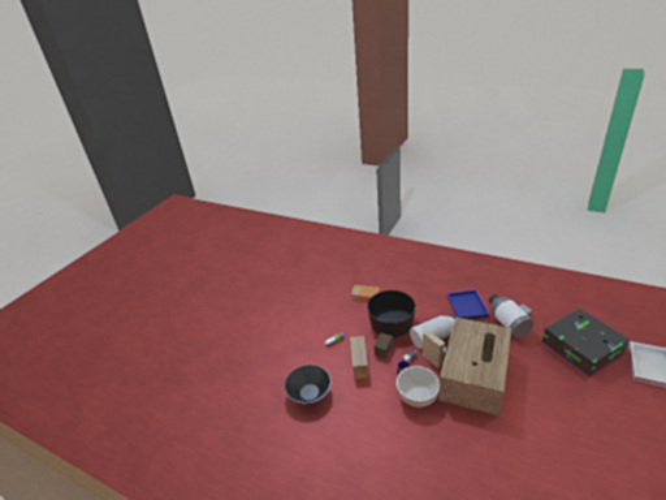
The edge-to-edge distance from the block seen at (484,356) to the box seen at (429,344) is 1 centimetre.
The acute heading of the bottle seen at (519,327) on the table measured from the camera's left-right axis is 71 deg.
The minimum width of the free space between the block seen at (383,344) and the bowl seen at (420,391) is 8 centimetres.
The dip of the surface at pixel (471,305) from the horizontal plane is 1 deg.
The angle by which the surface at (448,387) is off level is 90 deg.
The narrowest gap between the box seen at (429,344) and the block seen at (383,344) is 8 centimetres.
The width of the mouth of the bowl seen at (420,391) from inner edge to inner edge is 9 centimetres.
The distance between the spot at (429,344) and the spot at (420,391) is 11 centimetres.
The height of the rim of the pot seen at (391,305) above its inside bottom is 6 centimetres.
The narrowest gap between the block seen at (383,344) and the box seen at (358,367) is 2 centimetres.
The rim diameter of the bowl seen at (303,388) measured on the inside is 10 centimetres.
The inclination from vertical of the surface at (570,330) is 90 deg.
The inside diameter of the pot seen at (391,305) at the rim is 12 centimetres.
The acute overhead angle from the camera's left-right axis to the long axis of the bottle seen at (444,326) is 24 deg.
